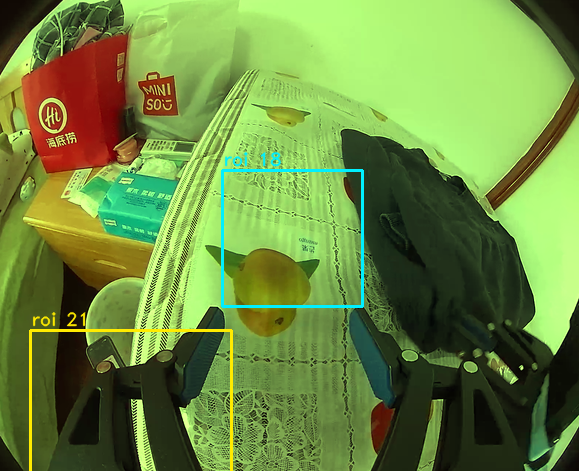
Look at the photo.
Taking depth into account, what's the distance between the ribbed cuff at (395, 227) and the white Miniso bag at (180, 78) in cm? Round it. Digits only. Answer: 43
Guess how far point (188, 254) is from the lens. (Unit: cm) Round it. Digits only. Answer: 14
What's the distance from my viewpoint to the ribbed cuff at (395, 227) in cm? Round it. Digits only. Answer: 19
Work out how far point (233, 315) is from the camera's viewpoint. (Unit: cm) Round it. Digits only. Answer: 13
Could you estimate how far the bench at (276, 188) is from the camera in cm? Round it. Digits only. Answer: 21
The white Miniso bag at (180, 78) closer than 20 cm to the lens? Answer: no
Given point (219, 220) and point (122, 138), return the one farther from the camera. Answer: point (122, 138)
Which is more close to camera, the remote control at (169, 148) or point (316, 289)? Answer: point (316, 289)
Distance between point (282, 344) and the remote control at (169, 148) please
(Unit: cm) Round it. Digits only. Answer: 43
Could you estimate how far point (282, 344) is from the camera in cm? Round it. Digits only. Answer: 13
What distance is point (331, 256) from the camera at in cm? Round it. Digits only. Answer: 18
